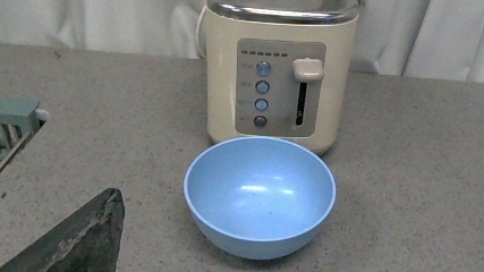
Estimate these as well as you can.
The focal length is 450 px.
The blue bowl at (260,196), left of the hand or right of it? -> Left
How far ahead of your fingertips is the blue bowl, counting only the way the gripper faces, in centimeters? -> 28.3 cm
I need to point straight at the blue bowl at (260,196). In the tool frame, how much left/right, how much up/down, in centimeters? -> Left 1.5 cm / down 23.0 cm
